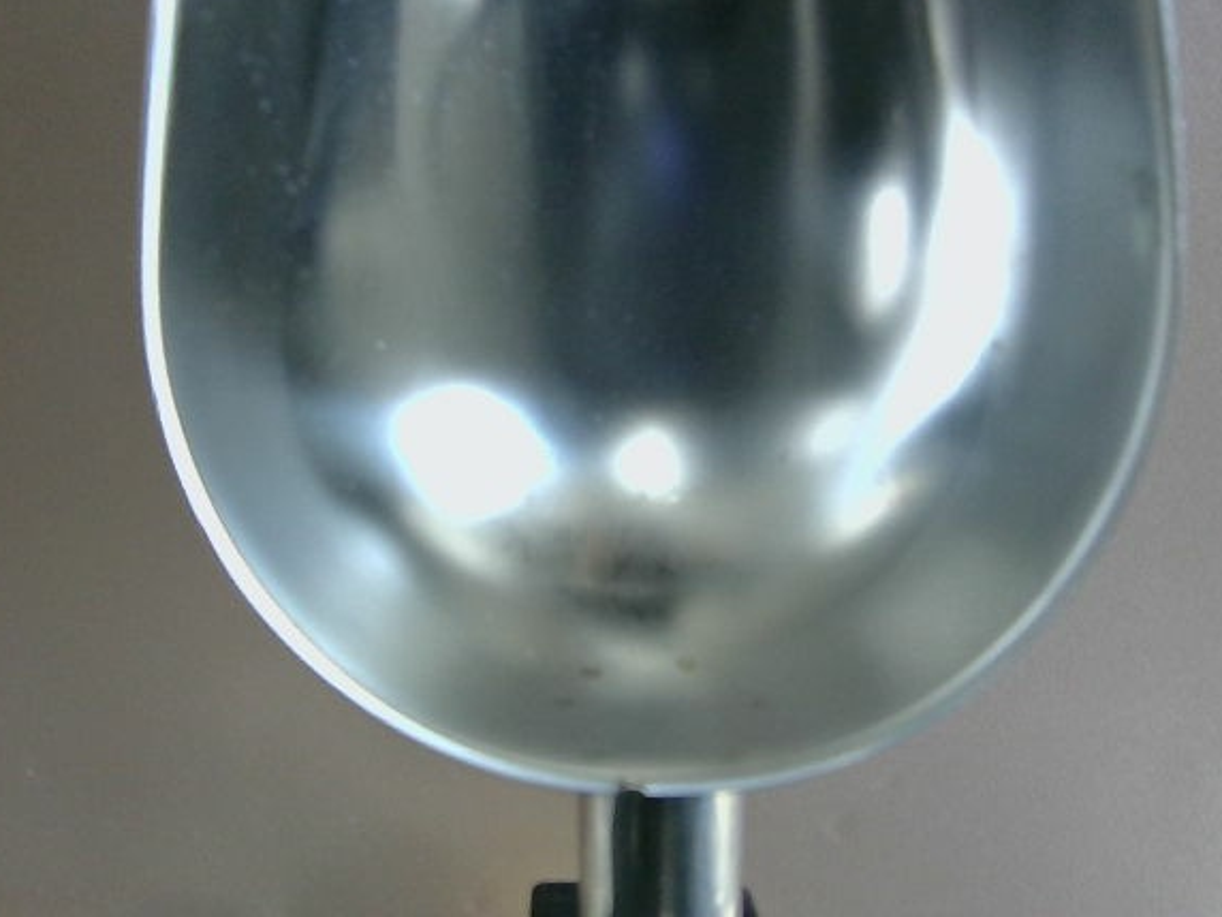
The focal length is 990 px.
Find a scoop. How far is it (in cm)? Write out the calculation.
Location: (661, 276)
Opposite edges: (159, 403), (1152, 403)
Size in the image = 1152 − 159 = 993 px
True size ≈ 12.0 cm
Distance from the camera = focal length × true size / size in the image = 990 × 12.0 / 993 = 12.0 cm
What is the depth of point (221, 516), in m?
0.100
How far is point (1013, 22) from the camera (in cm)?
11.6
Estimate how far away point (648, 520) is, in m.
0.107
